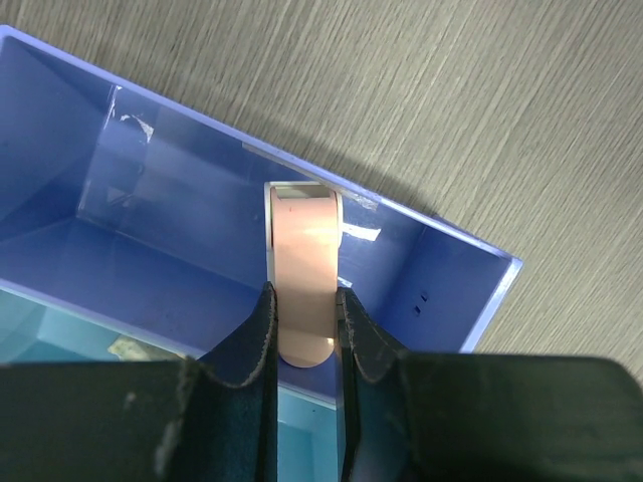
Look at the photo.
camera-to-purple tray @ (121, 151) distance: 18 centimeters
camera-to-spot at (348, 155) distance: 19 centimeters
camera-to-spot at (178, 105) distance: 11 centimeters
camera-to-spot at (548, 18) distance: 18 centimeters
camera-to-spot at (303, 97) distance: 18 centimeters
